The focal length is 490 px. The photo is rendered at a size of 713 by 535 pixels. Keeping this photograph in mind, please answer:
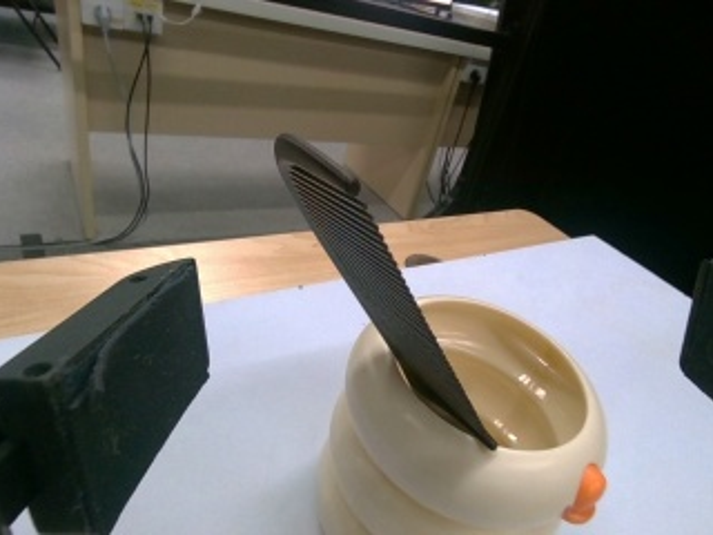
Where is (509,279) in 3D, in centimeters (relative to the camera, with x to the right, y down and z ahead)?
(14.2, 1.1, 44.1)

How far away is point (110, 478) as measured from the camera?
0.217 ft

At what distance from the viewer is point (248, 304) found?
341 millimetres

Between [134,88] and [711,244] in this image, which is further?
[134,88]

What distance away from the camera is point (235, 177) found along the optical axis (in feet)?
6.72

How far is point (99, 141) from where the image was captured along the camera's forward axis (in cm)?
196.3

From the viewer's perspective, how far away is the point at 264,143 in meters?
2.40

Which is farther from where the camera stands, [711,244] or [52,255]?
[52,255]

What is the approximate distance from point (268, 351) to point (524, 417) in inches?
6.33

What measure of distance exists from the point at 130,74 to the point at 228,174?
76.6 centimetres

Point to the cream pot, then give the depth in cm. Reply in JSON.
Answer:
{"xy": [455, 467], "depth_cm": 15.0}

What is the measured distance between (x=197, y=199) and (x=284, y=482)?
5.683 feet

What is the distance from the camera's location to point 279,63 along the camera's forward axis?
1.46 m

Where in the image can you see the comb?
(364, 261)

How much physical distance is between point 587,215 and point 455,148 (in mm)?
781

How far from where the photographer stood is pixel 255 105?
1.50m

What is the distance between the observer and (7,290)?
1.078ft

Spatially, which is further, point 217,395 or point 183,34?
point 183,34

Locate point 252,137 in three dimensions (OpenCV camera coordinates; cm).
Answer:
(-32.2, -41.1, 155.0)
